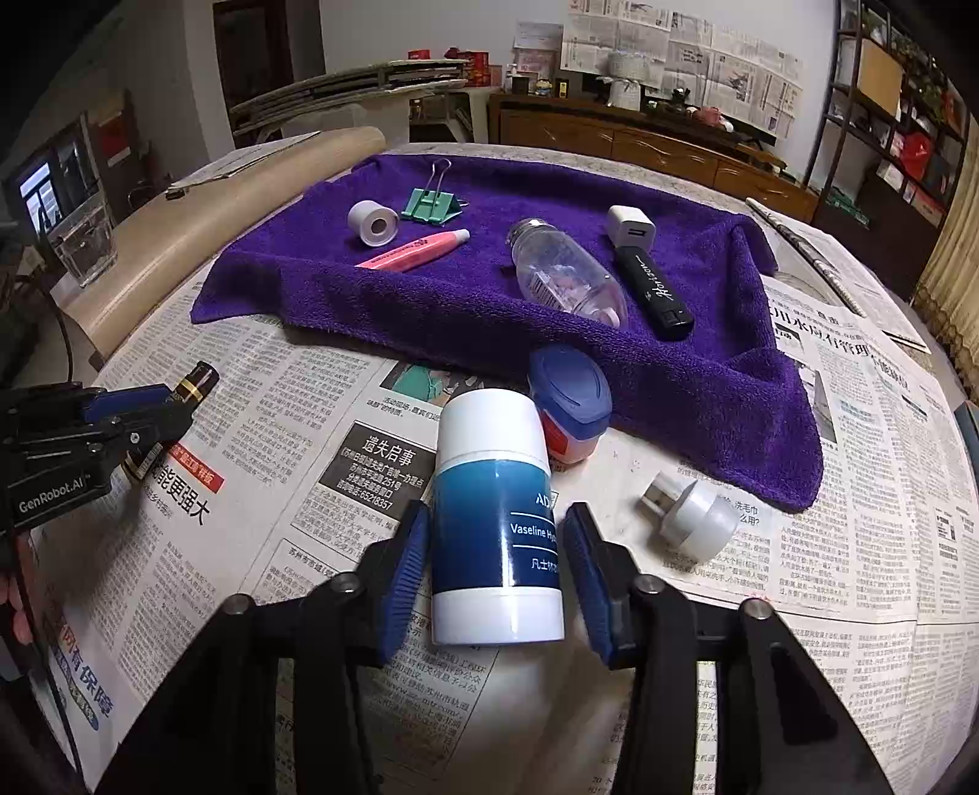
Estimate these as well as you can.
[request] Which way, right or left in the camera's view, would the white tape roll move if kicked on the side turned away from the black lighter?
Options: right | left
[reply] right
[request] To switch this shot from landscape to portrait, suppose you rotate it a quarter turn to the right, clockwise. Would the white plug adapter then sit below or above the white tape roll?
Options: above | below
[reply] below
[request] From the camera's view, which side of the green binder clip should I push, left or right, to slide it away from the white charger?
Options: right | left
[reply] right
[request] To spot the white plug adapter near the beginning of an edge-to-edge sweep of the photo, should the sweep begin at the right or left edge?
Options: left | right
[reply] right
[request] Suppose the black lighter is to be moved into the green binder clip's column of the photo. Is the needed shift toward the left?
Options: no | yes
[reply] yes
